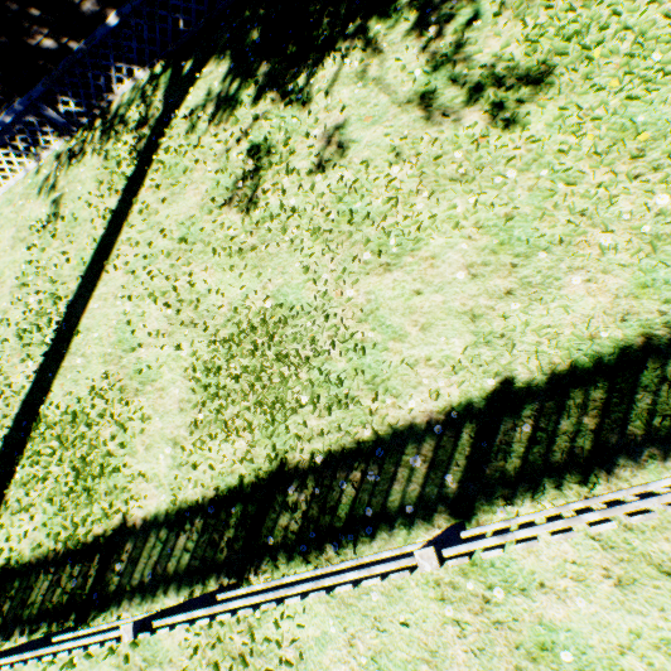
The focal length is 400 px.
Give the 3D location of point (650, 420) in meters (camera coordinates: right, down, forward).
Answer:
(2.51, 0.68, 3.30)

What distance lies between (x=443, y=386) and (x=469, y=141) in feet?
9.30

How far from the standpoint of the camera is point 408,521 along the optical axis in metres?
3.81

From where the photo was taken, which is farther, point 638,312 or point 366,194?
point 366,194

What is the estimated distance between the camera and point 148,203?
6.87 meters

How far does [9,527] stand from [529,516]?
7416 mm

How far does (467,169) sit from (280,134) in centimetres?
294

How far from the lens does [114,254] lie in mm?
6967

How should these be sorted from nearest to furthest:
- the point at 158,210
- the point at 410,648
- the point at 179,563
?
the point at 410,648, the point at 179,563, the point at 158,210

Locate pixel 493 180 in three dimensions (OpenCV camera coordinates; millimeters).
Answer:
(1701, -1665, 4441)

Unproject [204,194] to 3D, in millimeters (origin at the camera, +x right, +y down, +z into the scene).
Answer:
(-2084, -2233, 6390)

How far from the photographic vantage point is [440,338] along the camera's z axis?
162 inches

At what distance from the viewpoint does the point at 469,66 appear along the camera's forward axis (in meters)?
4.92

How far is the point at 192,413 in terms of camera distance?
5249 millimetres

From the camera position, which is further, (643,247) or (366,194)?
(366,194)

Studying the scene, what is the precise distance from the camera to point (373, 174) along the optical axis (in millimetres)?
5130

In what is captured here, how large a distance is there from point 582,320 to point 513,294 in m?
0.63

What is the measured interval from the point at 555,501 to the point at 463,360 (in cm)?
142

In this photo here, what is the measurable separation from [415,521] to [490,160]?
386 cm

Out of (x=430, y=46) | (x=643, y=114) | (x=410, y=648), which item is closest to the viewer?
(x=410, y=648)

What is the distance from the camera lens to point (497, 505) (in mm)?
3558

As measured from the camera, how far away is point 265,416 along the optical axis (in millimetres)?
4734

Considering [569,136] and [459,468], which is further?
[569,136]
